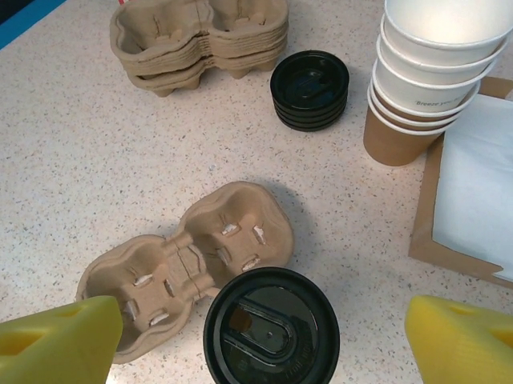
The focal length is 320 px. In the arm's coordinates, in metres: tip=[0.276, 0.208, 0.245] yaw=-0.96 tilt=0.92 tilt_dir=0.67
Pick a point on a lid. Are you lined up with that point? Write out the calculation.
Lid: pixel (271, 332)
Going straight down, the gripper lands at: (276, 331)
Offset right in the picture ≈ -0.004 m
Offset up in the picture ≈ -0.001 m
Picture right, in the arm's axes = (cos(yaw), sin(yaw)) = (cos(-0.96), sin(-0.96)) = (0.574, -0.819)
Picture up, in the arm's axes = (-sin(yaw), cos(yaw)) = (0.819, 0.574)
Move = offset right · picture right + offset up · picture up = -0.004 · (0.574, -0.819) + (-0.001) · (0.819, 0.574) = (-0.003, 0.003) m
Target = tip + move = (0.276, 0.208) + (-0.003, 0.003) = (0.273, 0.211) m
Length of the move = √((-0.003)² + 0.003²) = 0.004 m
Lined up (within 0.02 m)? 0.004 < 0.02, so yes
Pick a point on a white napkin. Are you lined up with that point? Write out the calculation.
White napkin: pixel (473, 226)
Going straight down, the gripper lands at: (276, 331)
Offset right in the picture ≈ 0.191 m
Offset up in the picture ≈ 0.096 m
Picture right, in the arm's axes = (cos(yaw), sin(yaw)) = (cos(-0.96), sin(-0.96)) = (0.574, -0.819)
Picture up, in the arm's axes = (-sin(yaw), cos(yaw)) = (0.819, 0.574)
Move = offset right · picture right + offset up · picture up = 0.191 · (0.574, -0.819) + 0.096 · (0.819, 0.574) = (0.188, -0.101) m
Target = tip + move = (0.276, 0.208) + (0.188, -0.101) = (0.464, 0.107) m
Length of the move = √(0.188² + (-0.101)²) = 0.213 m
Lined up (within 0.02 m)? 0.213 ≥ 0.02, so no
